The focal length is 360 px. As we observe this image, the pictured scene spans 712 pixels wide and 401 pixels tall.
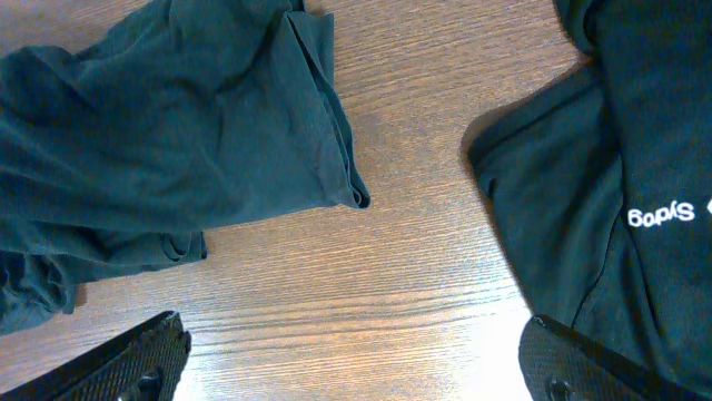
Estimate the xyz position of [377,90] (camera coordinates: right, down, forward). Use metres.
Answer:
(0.018, -0.080, 0.267)

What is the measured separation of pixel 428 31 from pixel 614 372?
0.247m

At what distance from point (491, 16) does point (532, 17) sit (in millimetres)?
27

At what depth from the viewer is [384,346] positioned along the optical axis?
0.926 feet

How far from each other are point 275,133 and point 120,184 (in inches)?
5.30

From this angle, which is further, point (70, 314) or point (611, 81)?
point (70, 314)

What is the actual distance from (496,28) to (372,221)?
16.3cm

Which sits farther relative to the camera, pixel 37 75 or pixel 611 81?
pixel 37 75

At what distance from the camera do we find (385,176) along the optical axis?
0.272m

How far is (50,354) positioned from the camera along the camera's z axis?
13.01 inches

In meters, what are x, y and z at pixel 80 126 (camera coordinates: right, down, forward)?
(-0.212, -0.057, 0.279)

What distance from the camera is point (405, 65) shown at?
263mm

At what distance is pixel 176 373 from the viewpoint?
3.63 inches

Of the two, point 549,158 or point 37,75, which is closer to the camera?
point 549,158

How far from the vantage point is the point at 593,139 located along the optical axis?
240mm

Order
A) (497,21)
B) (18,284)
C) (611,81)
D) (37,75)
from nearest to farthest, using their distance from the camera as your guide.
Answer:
(611,81)
(497,21)
(37,75)
(18,284)

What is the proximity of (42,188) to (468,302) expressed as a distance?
1.101 feet

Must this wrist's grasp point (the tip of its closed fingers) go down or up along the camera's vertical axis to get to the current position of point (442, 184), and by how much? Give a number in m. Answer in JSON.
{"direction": "up", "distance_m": 0.046}

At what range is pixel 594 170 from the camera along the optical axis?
0.238 meters

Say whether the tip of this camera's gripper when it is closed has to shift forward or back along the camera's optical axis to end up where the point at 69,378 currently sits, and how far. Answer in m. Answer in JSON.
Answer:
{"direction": "back", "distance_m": 0.035}

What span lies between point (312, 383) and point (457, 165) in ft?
0.686

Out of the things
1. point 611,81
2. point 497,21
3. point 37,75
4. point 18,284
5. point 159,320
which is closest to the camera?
point 159,320

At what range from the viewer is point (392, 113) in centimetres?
26.7

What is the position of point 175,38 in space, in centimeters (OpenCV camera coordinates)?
(-12.9, -11.7, 26.0)

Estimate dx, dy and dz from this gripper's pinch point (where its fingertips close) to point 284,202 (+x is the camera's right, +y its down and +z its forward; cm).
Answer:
(-5.0, -3.3, 16.9)

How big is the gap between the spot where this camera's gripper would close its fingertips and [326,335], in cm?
20.9

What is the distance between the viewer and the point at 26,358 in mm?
335
